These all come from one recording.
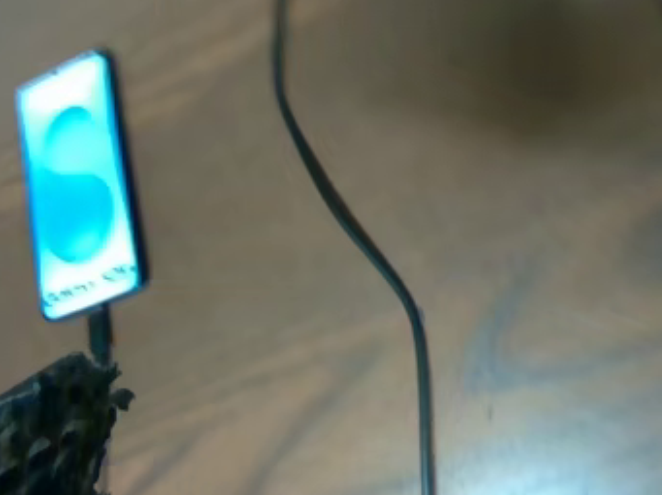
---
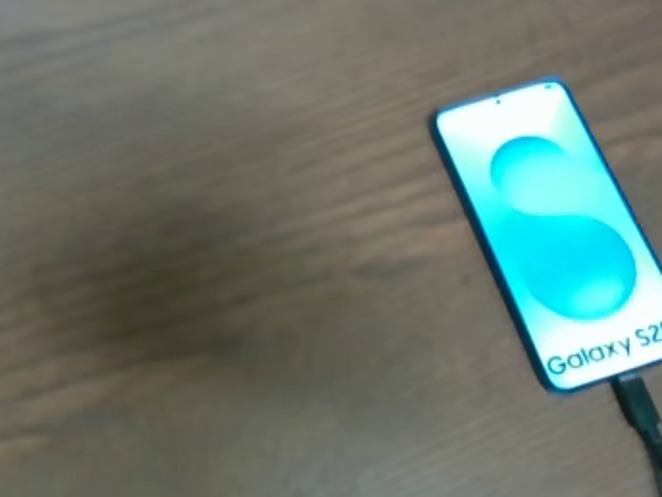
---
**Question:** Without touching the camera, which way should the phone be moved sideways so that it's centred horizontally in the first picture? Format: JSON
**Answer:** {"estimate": "right"}

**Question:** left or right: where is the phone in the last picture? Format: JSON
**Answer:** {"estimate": "right"}

